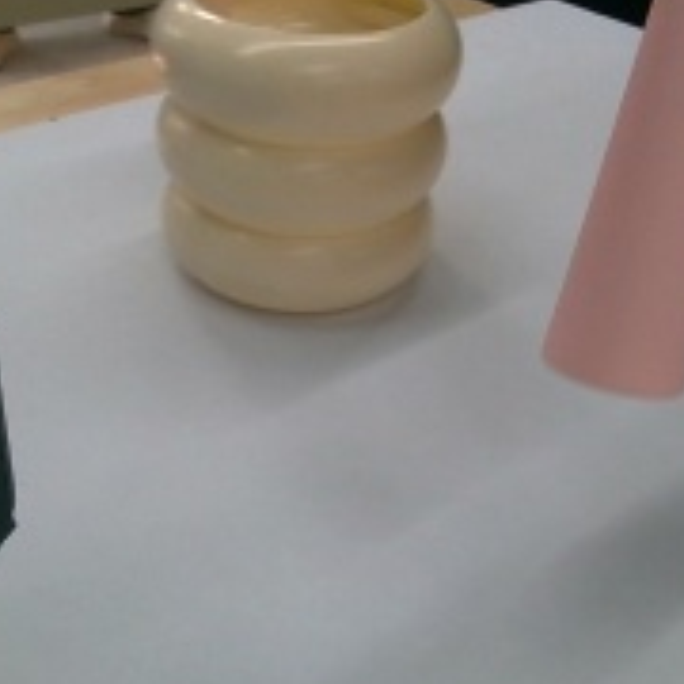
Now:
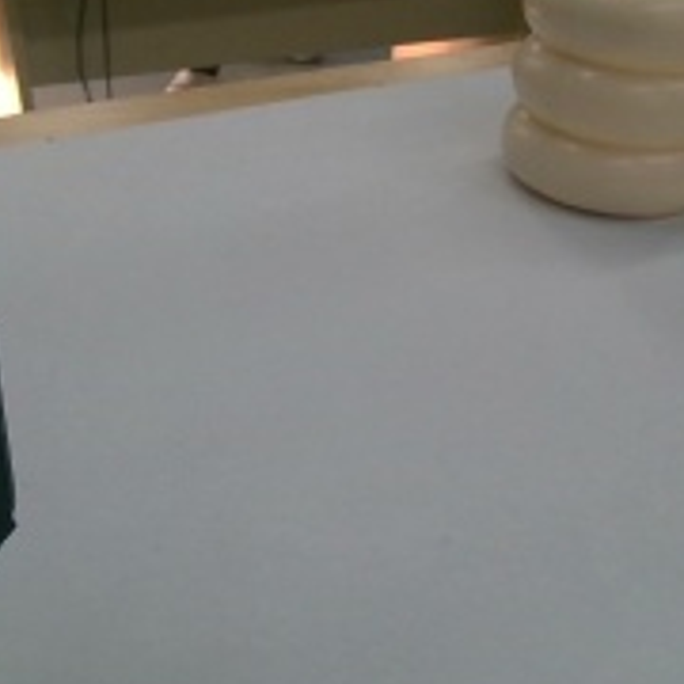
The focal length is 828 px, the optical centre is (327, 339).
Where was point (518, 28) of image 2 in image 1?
out of view
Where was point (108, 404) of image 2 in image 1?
out of view
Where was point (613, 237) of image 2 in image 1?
[301, 345]
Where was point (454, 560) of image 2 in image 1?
out of view
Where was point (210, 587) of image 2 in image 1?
out of view
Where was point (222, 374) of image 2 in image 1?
out of view
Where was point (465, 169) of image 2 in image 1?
[136, 248]
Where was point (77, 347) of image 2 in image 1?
out of view
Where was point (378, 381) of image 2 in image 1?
out of view
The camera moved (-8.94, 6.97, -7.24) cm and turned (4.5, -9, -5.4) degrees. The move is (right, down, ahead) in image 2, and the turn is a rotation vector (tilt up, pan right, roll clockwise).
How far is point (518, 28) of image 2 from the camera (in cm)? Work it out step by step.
In image 1: out of view, so can't triangulate
Estimated depth: about 182.4 cm
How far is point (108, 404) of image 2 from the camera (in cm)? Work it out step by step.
In image 1: out of view, so can't triangulate
Estimated depth: about 25.5 cm
